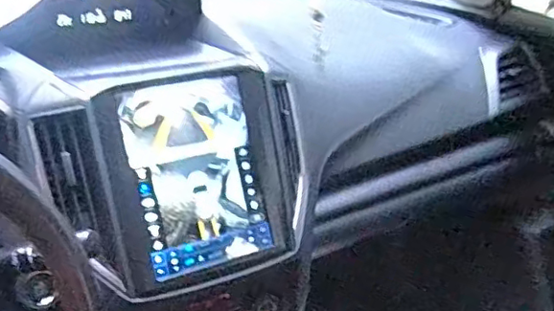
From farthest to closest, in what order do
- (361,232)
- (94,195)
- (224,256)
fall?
(361,232), (224,256), (94,195)

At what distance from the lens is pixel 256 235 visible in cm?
66.6

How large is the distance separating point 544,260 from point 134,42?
849mm

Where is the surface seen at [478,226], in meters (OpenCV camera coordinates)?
(0.402, 0.148, 1.256)

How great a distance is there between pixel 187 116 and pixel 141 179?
0.087 meters

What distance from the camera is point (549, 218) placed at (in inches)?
45.76

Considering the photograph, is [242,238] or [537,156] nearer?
[242,238]

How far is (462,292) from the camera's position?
1.265 meters

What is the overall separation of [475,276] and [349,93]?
2.038 feet

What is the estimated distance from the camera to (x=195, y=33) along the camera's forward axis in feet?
2.902

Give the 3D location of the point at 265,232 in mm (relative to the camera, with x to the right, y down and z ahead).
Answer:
(-15, 88, 672)

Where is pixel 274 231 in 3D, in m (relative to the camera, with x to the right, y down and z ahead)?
(-0.004, 0.088, 0.679)

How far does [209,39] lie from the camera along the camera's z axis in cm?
88.1

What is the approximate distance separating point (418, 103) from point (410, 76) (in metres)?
0.047

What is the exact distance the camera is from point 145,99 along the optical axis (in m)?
0.610

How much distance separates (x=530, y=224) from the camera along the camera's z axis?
1191mm

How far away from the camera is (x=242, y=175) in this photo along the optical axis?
2.180 ft

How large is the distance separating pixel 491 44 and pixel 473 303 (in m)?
0.523

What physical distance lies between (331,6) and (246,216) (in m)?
0.506

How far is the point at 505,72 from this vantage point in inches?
40.83

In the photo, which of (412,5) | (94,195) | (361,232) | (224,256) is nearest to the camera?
(94,195)

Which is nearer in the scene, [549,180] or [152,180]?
[152,180]
